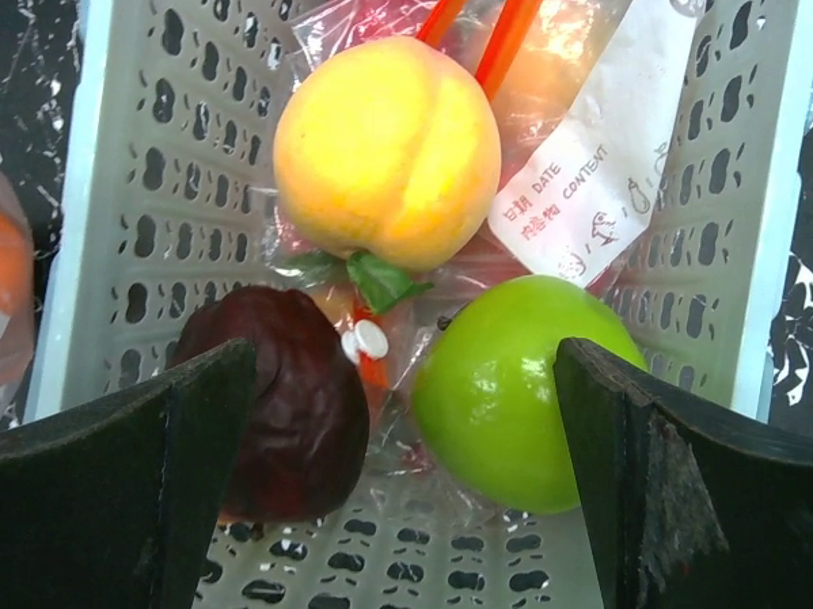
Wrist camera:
<question>If the gripper moves 23 millimeters in the direction it points, is it still short of the yellow-pink fruit seen at (387, 152), or not? Yes or no?</question>
<answer>Yes.</answer>
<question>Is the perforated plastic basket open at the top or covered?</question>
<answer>Open at the top</answer>
<question>How far do I shift left or right to line up with the pale-blue slatted plastic basket seen at (122, 162) in mm?</question>
<answer>Probably 83 millimeters left.</answer>
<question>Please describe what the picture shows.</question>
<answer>Two black gripper fingers extend over a pale perforated plastic basket containing a yellow fruit, a dark red fruit, a bright green fruit and several clear plastic packages.</answer>
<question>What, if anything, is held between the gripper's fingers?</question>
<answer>Nothing appears to be held</answer>
